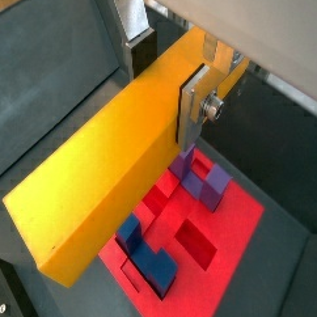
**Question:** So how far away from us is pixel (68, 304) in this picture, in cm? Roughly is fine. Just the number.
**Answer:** 34

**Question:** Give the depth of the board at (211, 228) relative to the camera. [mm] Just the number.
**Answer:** 343

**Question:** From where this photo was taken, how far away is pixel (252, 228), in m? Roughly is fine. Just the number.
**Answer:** 0.34

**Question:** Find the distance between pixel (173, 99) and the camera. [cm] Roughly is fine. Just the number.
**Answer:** 14

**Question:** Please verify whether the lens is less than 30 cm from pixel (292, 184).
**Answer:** no

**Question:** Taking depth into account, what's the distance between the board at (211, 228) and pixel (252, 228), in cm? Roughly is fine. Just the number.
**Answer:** 7

